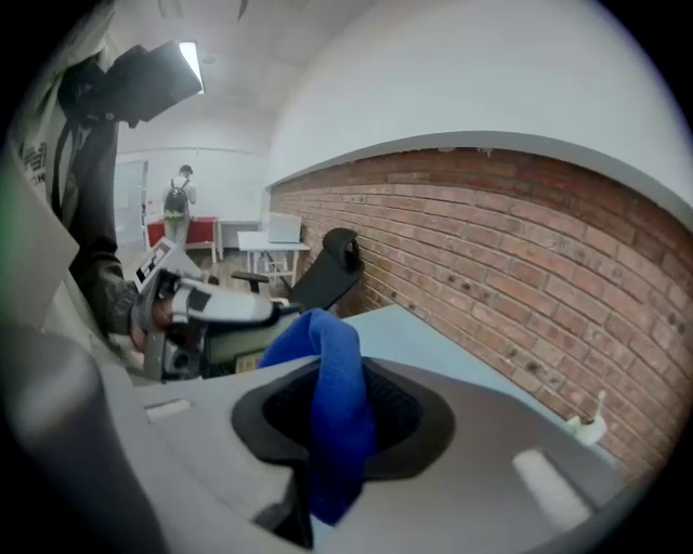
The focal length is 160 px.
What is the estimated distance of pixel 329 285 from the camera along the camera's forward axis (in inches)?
31.65

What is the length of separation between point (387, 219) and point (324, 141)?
0.753 m

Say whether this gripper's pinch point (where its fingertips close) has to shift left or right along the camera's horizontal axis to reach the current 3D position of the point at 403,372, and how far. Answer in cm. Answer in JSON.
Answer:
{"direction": "right", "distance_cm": 3.7}

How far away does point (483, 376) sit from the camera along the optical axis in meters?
0.385

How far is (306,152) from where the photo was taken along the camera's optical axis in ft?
3.818

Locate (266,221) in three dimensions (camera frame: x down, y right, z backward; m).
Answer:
(-0.529, -0.783, -1.439)

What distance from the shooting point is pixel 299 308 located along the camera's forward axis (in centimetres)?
13.8

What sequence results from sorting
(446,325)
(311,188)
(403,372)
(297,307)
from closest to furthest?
1. (403,372)
2. (297,307)
3. (446,325)
4. (311,188)

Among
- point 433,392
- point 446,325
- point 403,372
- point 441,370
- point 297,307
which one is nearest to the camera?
point 433,392

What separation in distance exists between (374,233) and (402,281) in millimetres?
297

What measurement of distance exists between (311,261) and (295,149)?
3.858ft

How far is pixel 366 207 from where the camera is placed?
34.07 inches

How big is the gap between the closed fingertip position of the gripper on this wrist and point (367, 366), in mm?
25

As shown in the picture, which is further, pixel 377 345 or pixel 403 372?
pixel 377 345

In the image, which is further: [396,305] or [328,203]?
[328,203]

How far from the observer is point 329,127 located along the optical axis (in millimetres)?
856

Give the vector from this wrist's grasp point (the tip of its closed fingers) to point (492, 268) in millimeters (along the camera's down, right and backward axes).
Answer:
(-76, 465, -316)

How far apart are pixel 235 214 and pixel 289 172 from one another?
6.515 feet

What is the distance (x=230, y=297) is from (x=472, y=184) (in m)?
0.696

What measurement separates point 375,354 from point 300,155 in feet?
5.429

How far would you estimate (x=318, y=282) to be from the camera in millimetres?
897

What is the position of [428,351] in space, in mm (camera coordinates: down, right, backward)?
(248, 264, -481)

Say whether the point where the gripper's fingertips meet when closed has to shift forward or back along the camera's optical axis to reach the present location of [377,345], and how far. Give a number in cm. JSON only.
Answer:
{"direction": "forward", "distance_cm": 37.5}

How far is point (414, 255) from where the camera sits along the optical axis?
65.6 centimetres

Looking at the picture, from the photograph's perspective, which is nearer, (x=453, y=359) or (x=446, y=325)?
(x=453, y=359)

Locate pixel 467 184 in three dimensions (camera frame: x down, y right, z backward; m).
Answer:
(-0.318, 0.413, -0.450)

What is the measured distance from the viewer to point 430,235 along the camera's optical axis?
59.1 cm
